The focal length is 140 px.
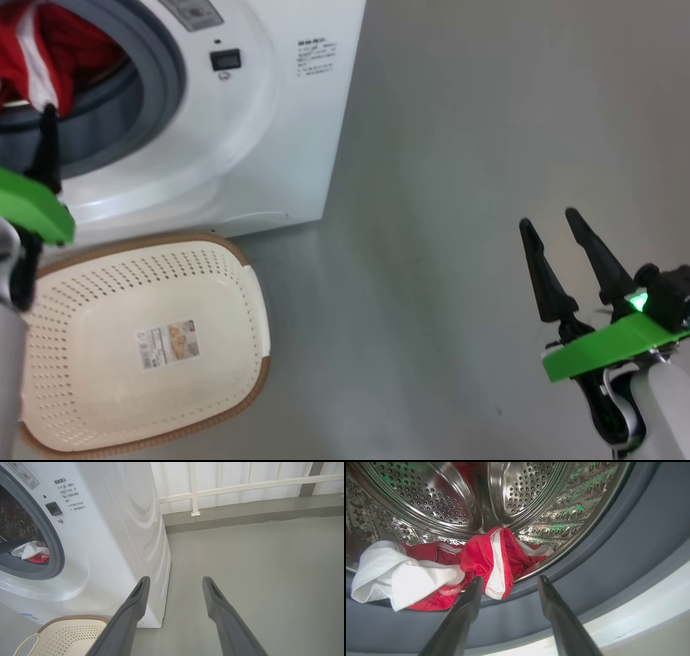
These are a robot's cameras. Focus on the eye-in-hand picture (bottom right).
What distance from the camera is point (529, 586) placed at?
18.5 cm

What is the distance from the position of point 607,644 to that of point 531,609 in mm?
99

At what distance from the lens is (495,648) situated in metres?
0.154

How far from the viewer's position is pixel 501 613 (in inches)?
6.88

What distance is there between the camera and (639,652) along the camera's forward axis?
0.514 ft

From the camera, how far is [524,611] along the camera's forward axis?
0.553 feet

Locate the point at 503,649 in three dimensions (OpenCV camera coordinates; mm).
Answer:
(-16, 98, 150)

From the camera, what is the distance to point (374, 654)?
0.119 m

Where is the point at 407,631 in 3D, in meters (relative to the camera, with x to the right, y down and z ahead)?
(-0.123, 0.081, 0.147)

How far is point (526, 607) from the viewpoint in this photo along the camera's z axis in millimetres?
171

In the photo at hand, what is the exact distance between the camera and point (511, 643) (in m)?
0.151

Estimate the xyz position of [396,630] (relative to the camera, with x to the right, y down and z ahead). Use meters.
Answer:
(-0.132, 0.078, 0.142)

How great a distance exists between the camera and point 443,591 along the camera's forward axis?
0.165m

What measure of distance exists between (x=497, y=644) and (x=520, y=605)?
0.165 feet

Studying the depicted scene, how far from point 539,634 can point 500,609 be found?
2.30 inches
